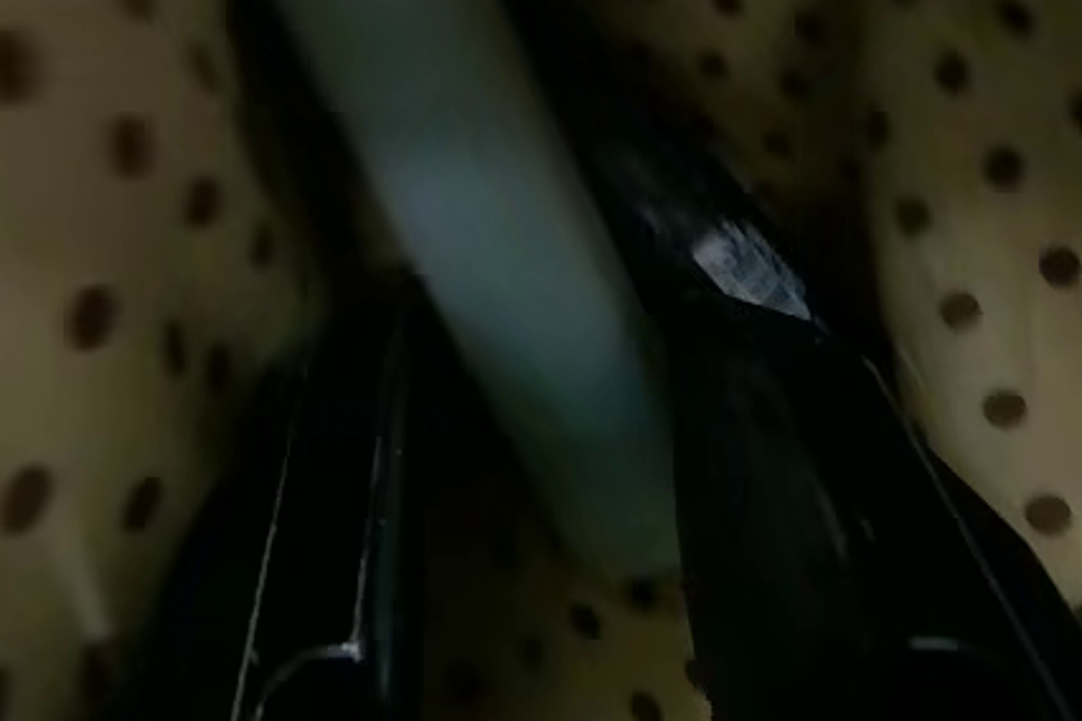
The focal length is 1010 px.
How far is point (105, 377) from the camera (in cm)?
6.6
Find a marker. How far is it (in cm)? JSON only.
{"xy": [420, 135], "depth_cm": 8.1}
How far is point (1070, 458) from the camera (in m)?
0.091
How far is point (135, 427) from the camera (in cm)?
6.8
